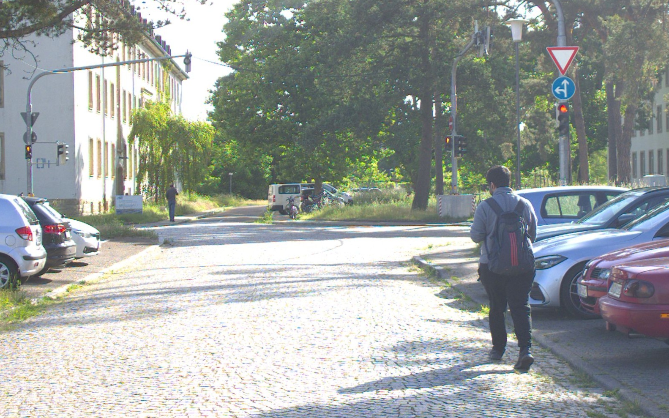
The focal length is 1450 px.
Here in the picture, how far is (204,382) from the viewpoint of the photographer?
1107 cm

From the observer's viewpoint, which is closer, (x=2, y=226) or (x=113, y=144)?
(x=2, y=226)

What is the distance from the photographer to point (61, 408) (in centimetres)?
998

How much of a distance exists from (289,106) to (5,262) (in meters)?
55.8

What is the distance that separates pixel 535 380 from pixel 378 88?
184 feet

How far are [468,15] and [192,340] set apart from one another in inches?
1854

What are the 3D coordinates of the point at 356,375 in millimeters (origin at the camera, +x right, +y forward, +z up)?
(174, 11640, -1330)

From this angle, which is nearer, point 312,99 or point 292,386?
point 292,386

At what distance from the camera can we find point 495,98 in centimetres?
6758

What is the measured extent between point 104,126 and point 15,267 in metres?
54.6

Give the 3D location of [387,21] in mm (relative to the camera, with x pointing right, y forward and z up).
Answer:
(2299, 63066, 8126)

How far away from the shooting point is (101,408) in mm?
10007

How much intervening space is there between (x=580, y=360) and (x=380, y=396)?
3004 millimetres

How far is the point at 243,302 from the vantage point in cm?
1862

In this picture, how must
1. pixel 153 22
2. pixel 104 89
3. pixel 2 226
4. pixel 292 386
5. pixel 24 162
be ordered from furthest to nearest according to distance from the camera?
pixel 104 89 > pixel 24 162 > pixel 153 22 > pixel 2 226 > pixel 292 386

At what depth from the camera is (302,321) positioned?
16.0 m

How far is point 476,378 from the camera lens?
11.7m

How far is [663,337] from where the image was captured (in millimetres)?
12144

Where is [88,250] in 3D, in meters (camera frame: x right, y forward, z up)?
(-4.91, 28.85, -0.82)

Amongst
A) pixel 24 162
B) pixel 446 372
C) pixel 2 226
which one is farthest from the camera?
pixel 24 162

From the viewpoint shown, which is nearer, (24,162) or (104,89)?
(24,162)

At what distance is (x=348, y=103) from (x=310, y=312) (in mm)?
58777

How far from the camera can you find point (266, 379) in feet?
37.0
